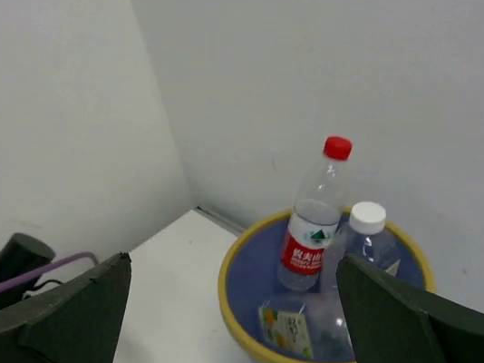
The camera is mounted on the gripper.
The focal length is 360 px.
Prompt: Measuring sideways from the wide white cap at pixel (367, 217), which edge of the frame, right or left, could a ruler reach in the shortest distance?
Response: Right

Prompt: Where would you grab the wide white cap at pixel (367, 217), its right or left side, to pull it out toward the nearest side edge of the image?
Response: Right

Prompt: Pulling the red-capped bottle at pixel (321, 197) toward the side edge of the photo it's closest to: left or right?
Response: Right

